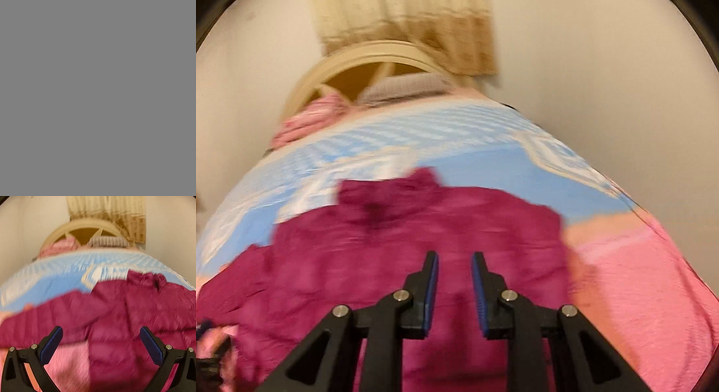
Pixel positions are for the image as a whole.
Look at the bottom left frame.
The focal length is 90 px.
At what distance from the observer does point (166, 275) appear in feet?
1.455

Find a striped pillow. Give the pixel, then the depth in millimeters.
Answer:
(109,242), 1219 millimeters

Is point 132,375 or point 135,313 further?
point 135,313

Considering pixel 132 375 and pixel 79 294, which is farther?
pixel 79 294

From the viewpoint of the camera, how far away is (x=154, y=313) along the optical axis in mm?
200

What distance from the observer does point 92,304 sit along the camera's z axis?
232 millimetres

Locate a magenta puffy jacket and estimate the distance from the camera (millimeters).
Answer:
(130, 316), 197 millimeters

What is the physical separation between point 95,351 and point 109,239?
144.6 cm

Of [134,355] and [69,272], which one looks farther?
[69,272]

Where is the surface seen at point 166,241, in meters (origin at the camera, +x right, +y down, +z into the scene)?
(1.365, -1.109, 1.285)

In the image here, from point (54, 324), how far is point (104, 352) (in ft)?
0.420

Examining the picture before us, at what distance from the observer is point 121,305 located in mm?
230

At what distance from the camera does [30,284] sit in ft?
1.314

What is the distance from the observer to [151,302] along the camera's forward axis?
0.781ft

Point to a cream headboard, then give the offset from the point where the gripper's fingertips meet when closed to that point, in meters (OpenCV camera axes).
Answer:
(85, 226), offset (-0.233, -1.228, 1.170)

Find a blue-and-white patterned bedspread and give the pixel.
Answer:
(55,274)

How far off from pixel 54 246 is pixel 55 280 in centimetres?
102.5

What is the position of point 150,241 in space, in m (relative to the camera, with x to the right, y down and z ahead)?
(1.052, -1.102, 1.449)

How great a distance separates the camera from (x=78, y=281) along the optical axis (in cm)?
37.5

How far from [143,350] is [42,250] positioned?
5.038ft

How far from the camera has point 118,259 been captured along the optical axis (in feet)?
2.157
